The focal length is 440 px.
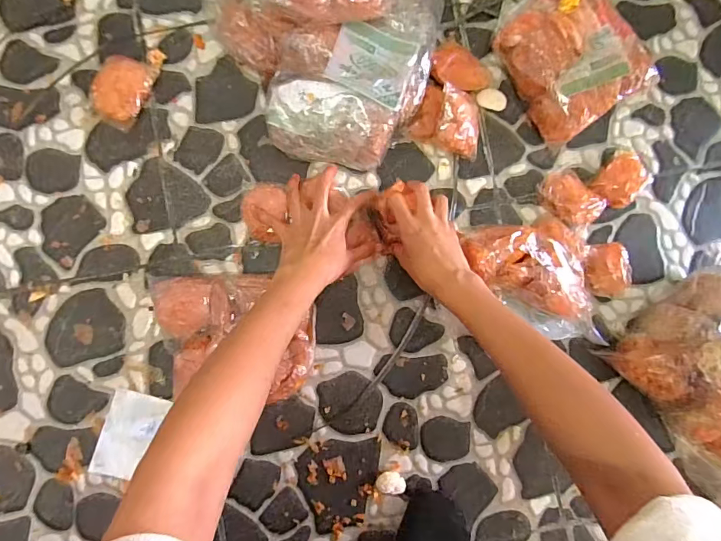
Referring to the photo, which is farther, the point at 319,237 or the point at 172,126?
the point at 172,126

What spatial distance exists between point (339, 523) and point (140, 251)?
39.1 cm

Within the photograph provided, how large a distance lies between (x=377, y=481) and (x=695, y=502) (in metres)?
0.33

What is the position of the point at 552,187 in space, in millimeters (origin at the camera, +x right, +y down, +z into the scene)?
(234, -102, 539)

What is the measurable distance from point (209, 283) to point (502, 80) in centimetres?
43.9

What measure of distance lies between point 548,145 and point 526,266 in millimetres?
169

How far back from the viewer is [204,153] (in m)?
0.53

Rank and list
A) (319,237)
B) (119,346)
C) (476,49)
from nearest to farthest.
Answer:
(319,237) → (119,346) → (476,49)

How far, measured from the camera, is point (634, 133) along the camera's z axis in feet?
1.86

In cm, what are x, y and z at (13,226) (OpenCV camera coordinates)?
(-39.8, -5.0, 49.6)

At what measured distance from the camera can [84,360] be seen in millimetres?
495

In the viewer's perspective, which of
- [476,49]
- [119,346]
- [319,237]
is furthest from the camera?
[476,49]

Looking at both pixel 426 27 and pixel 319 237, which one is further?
pixel 426 27

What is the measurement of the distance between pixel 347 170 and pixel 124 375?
35.4cm

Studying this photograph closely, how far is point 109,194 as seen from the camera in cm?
51.0

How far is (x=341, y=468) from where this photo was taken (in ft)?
1.67

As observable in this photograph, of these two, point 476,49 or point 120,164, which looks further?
point 476,49

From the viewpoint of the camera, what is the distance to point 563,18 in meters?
0.52

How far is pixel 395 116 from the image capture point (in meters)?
0.50

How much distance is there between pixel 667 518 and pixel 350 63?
1.565ft

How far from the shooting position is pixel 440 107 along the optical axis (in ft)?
1.72

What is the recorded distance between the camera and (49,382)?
48.8 centimetres

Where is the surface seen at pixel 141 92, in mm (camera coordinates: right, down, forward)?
(-258, -209, 510)
